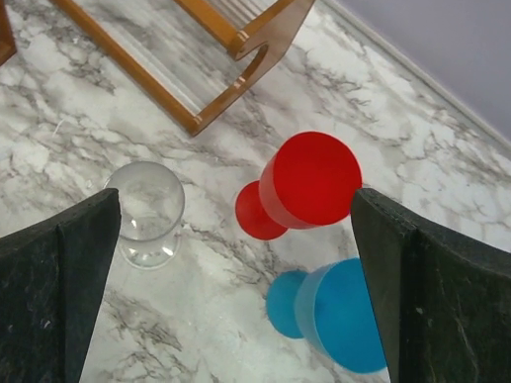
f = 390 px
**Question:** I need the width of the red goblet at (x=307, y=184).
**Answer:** ~7.3 centimetres.

